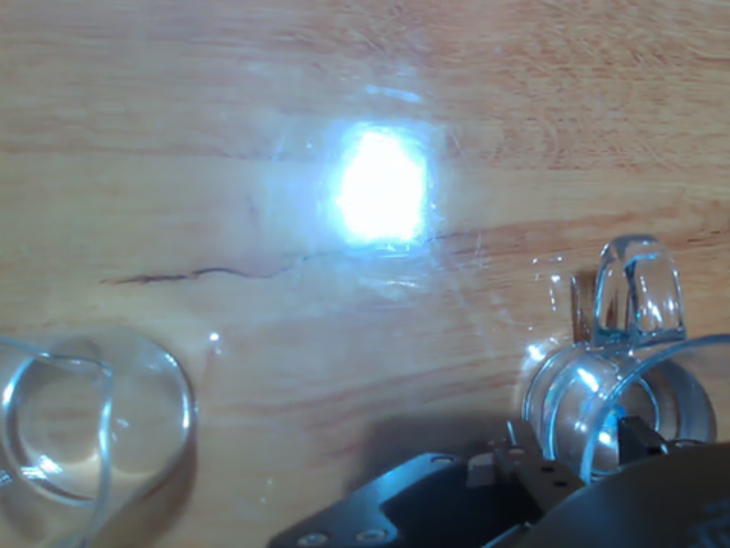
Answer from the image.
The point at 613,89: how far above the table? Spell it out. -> zero centimetres
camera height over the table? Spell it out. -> thirty-three centimetres
